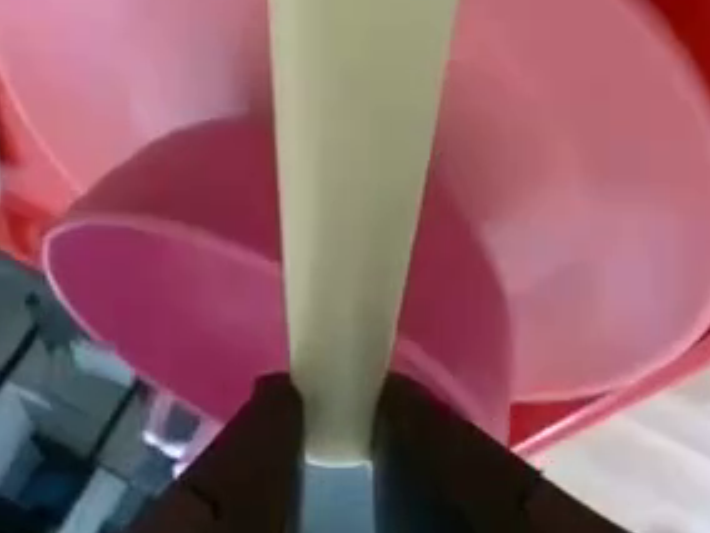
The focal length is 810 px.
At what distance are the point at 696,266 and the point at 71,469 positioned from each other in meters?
3.932

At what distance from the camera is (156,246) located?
0.909 feet

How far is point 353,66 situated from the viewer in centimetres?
7.4

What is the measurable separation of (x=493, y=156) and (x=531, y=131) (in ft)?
0.060

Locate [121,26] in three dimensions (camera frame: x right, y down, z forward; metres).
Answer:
(-0.078, -0.079, 0.262)

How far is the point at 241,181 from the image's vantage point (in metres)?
0.201

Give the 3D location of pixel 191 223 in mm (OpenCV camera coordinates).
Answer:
(-39, -10, 189)

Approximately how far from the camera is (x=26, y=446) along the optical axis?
151.51 inches

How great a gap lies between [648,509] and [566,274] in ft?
0.653

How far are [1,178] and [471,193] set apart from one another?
273 millimetres

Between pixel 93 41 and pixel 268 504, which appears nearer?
pixel 268 504

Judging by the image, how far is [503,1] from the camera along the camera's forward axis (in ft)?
0.619

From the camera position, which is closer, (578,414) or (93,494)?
(578,414)

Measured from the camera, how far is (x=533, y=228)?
259mm

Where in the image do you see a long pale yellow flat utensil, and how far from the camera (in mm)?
(356,71), 75 mm

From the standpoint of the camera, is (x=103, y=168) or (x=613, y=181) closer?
(x=613, y=181)

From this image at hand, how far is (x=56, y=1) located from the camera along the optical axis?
0.254 meters

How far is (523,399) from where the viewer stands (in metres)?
0.324
